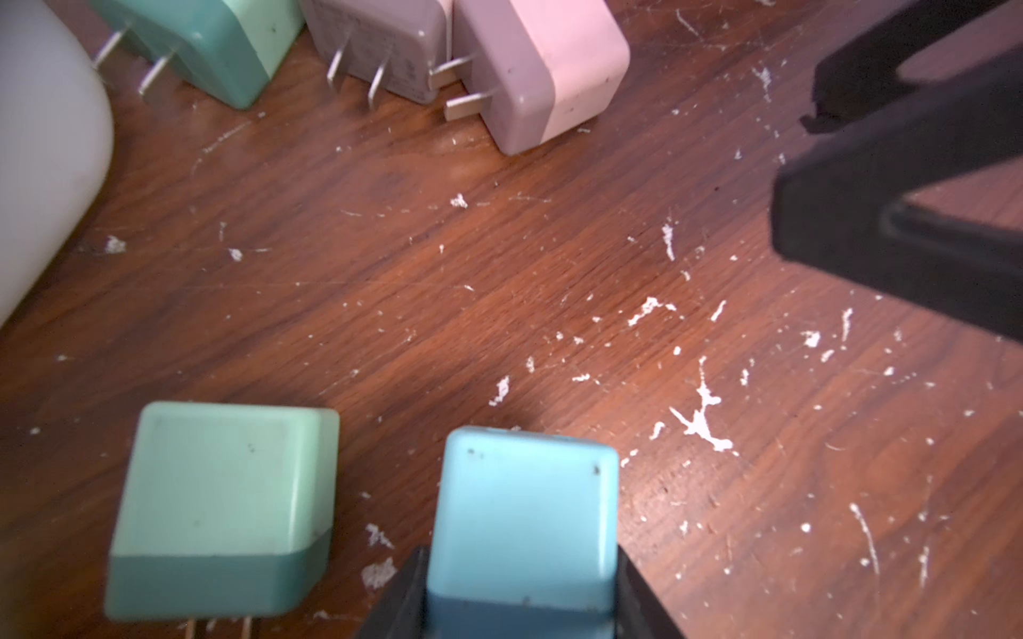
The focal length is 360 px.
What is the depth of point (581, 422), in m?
0.12
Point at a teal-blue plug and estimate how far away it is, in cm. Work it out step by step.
Position in the image: (522, 497)
Endpoints: (433, 532), (616, 532)
Apparent size = 616 - 433 = 183 px
True size ≈ 3.9 cm
Depth = focal length * true size / apparent size = 360 * 3.9 / 183 = 7.7 cm
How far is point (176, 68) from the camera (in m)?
0.11
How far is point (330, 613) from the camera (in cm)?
10.5
